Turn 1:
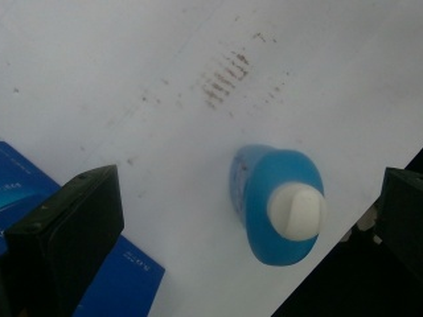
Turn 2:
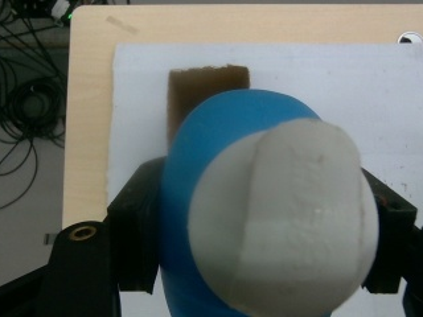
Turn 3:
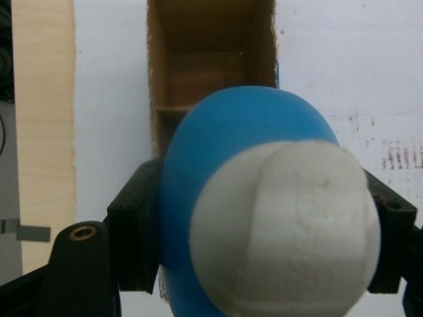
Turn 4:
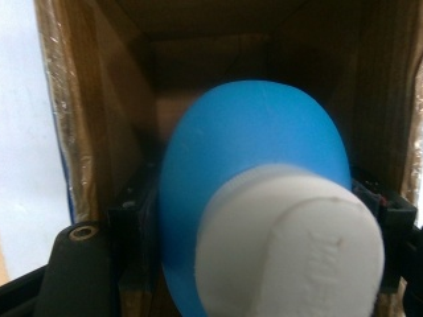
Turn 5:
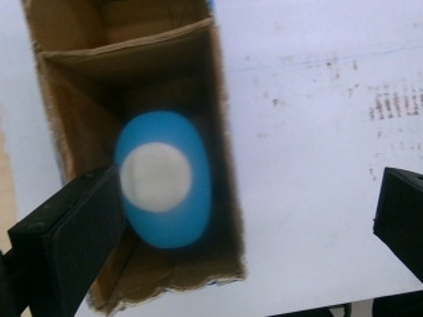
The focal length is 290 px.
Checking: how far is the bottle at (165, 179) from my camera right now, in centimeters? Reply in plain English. Looks like 14.1 cm.
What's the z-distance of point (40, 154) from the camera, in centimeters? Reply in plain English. About 33.2 cm from the camera.
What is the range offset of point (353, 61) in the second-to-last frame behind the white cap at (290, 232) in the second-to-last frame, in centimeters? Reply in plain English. Point (353, 61) in the second-to-last frame is 5.4 cm farther back.
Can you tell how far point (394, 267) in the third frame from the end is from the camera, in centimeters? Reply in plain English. Approximately 7.5 cm.
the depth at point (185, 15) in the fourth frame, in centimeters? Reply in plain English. I'd say 15.4 cm.
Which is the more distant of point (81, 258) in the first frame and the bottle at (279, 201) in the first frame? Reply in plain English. Looks like the bottle at (279, 201) in the first frame.
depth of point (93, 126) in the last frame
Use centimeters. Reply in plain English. Roughly 21.4 cm from the viewpoint.
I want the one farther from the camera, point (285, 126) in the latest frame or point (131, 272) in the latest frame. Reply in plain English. I think point (285, 126) in the latest frame.
